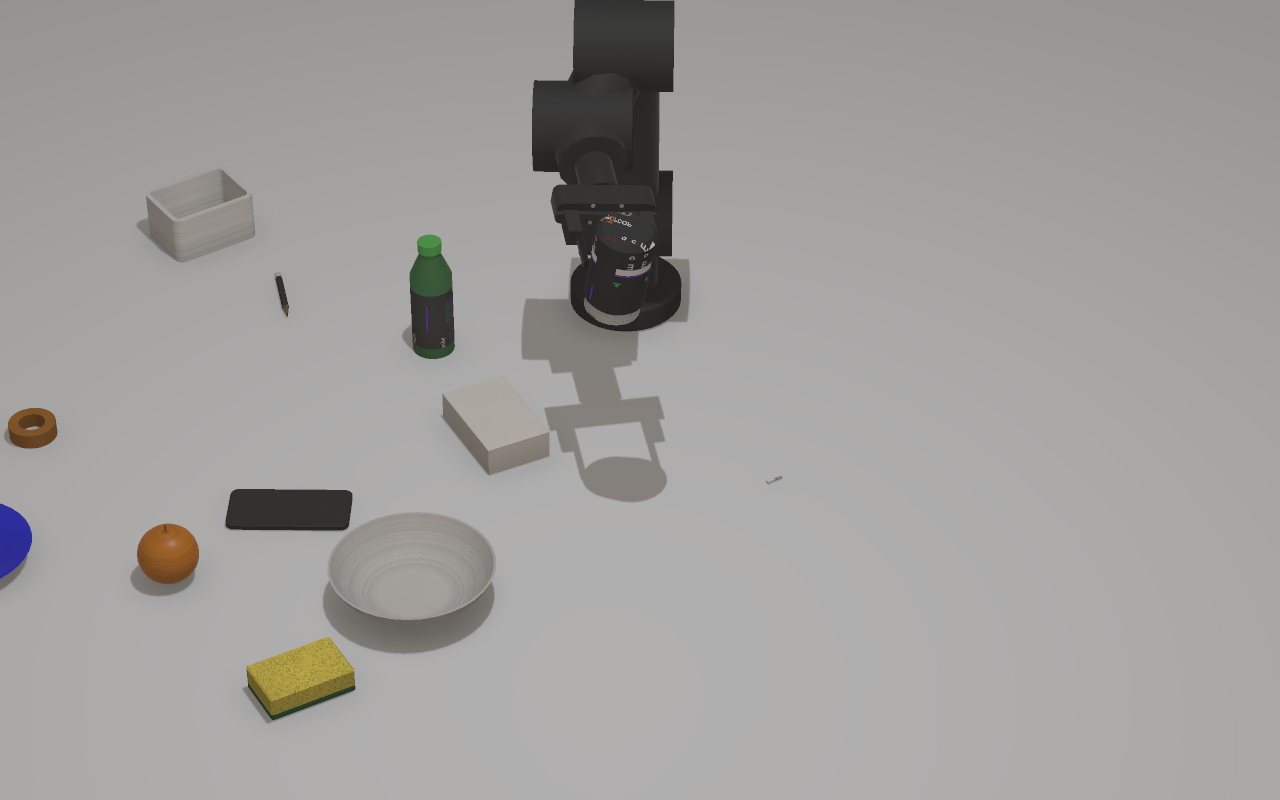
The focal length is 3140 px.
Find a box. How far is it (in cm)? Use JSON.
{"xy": [496, 425], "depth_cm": 380.4}
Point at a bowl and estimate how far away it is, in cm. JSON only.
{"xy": [412, 568], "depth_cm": 364.0}
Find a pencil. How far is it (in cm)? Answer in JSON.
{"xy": [282, 292], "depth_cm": 408.2}
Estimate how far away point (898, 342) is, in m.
4.011
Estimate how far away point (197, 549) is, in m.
3.610
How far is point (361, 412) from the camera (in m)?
3.888
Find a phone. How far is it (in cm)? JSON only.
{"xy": [289, 509], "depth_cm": 372.0}
